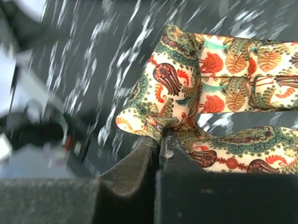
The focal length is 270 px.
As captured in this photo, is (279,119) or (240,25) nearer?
(279,119)

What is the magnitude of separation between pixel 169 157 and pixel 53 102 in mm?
673

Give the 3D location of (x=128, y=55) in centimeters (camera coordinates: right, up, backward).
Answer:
(-4.0, 11.2, -52.3)

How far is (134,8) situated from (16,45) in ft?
0.720

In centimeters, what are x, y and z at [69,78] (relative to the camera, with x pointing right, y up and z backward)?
(-19.3, 8.3, -66.6)

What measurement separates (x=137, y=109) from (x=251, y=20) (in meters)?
0.295

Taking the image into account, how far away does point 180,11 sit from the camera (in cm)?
43.5

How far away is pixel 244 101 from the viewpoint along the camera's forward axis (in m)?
0.176

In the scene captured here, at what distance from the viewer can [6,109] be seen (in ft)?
2.942

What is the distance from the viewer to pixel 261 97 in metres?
0.175

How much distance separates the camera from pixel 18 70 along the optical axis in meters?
0.852

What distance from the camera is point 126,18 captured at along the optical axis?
0.522 m

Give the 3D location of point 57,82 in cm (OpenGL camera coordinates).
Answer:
(-23.5, 7.6, -70.4)

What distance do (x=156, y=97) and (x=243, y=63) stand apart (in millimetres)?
73

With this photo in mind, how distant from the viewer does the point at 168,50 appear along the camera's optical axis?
144 millimetres

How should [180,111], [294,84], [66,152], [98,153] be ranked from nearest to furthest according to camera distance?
[180,111], [294,84], [98,153], [66,152]

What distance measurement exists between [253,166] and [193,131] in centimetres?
4.0

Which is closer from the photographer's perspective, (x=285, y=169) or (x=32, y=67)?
(x=285, y=169)

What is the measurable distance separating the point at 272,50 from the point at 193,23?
27.0 centimetres

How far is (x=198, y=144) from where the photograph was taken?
152 mm

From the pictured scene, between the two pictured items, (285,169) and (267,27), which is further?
(267,27)

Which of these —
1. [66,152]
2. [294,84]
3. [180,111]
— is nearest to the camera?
[180,111]

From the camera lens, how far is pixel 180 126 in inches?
5.72
